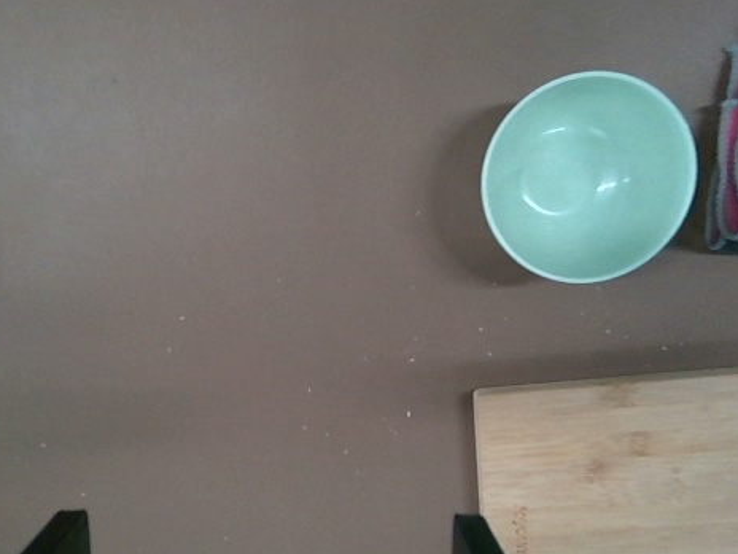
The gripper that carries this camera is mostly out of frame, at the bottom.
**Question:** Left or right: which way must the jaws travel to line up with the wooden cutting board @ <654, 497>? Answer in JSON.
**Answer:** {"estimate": "right"}

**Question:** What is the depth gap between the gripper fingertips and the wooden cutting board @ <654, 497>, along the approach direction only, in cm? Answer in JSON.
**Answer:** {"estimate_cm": 25.3}

